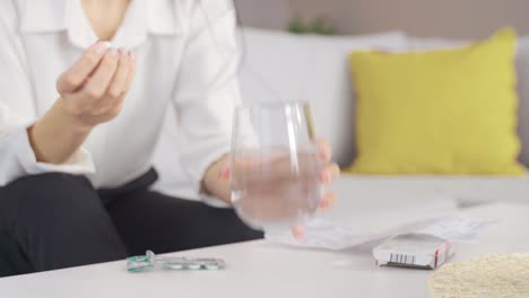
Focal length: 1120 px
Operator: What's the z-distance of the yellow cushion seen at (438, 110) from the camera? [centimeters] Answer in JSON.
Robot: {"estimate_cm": 270.2}
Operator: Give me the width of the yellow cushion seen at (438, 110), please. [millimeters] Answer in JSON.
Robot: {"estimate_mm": 393}
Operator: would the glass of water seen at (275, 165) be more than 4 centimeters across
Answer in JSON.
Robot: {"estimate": true}
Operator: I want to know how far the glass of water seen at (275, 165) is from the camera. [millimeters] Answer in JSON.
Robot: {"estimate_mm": 1061}
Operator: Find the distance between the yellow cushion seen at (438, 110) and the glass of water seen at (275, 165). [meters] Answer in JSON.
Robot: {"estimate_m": 1.694}
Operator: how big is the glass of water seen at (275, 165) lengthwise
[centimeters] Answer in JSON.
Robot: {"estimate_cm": 12.3}
